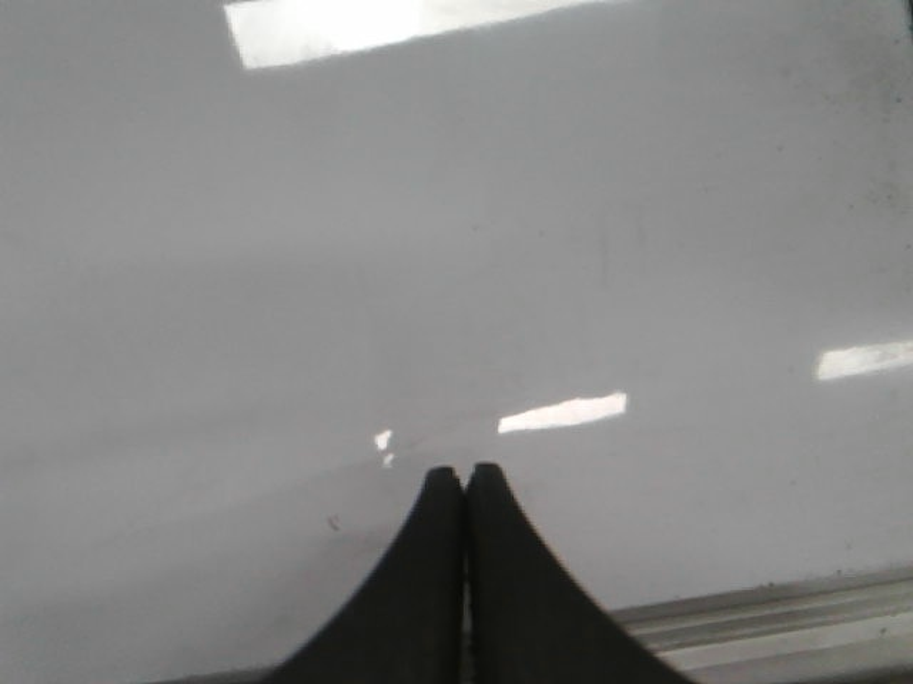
Query: Checking alignment with the grey edge strip @ (771,627): does the arm go left or right? Use a full sentence.
Result: The grey edge strip @ (771,627) lies to the gripper's right.
Query: Looking down the gripper's axis, how far ahead of the tips is the grey edge strip @ (771,627)? Measure in millimetres. Use a full sentence.
Result: Along the gripper's pointing direction, the grey edge strip @ (771,627) lies ahead of the fingertips by 13 millimeters.
Query: From the hand camera, give the grey edge strip @ (771,627)'s vertical offset from the gripper centerline. Measure in millimetres. Use a full sentence.
Result: Measured in the wrist cam image, the grey edge strip @ (771,627)'s vertical distance from the end effector's aim line is 36 millimeters down.
